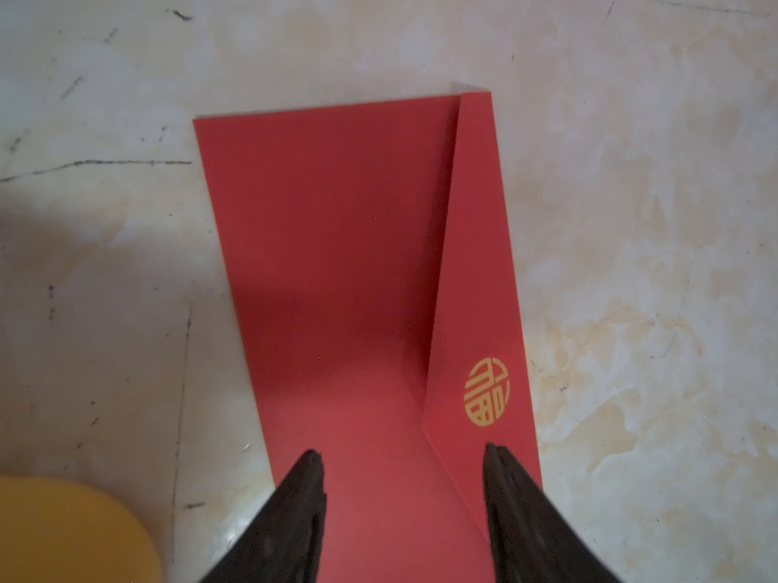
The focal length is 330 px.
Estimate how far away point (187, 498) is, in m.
0.117
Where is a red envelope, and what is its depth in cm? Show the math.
Pixel: (359, 205)
Endpoints: (247, 363), (520, 326)
Size in pixels = √((520 − 247)² + (363 − 326)²) = 275 px
Actual size ≈ 11.3 cm
Distance = focal length × actual size / size in pixels = 330 × 11.3 / 275 = 13.6 cm
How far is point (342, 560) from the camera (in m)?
0.132
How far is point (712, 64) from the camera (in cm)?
16.9
